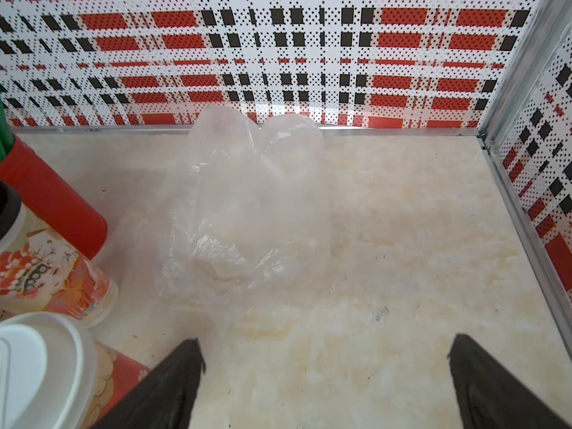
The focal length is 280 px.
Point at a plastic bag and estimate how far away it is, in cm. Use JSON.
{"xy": [242, 233], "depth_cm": 40.3}
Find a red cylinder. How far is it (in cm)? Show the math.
Position in the image: (53, 200)
Opposite edges: (3, 159), (105, 238)
Size in pixels = sqrt((105 - 3)^2 + (238 - 159)^2) = 129 px
True size ≈ 14.8 cm
Depth = focal length * true size / size in pixels = 280 * 14.8 / 129 = 32.1 cm
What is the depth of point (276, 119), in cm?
41.4
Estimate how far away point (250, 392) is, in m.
0.291
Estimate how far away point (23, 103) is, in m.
0.563
